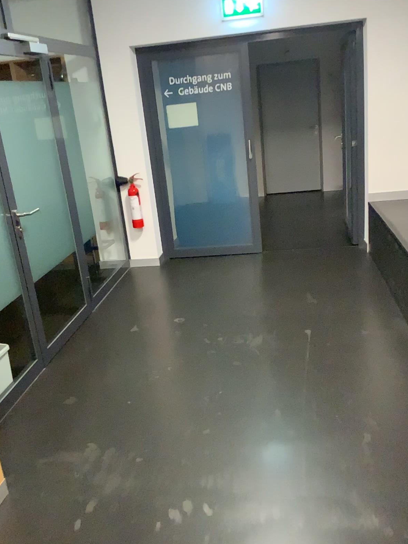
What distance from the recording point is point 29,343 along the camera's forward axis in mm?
3506

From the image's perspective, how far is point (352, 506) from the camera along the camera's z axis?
2.12 meters

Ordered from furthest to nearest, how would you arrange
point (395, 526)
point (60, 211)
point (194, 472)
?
point (60, 211)
point (194, 472)
point (395, 526)

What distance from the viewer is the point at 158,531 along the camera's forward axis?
209cm

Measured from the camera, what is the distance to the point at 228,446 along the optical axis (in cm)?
256

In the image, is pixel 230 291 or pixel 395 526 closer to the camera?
pixel 395 526

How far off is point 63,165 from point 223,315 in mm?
1644

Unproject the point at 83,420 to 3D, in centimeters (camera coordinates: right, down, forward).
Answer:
(-64, 79, 291)

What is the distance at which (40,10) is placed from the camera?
387 centimetres

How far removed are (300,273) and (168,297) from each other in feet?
3.85

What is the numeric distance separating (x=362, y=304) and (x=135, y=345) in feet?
5.45

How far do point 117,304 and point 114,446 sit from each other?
1.97 metres

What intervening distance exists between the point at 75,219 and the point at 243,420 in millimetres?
2264

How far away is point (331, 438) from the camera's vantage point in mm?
2533

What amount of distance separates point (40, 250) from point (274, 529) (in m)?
2.37

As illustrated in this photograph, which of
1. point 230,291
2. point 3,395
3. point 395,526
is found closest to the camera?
point 395,526

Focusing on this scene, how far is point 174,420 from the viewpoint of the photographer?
2.82 m

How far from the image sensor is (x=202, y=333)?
3.83m

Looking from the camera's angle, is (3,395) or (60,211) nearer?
(3,395)

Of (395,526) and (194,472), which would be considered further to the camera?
(194,472)

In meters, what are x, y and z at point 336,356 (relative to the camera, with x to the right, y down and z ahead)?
(0.80, 0.51, 3.27)

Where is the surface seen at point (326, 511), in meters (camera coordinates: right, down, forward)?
(0.47, 0.92, 2.11)

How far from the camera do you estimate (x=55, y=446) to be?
2.71m
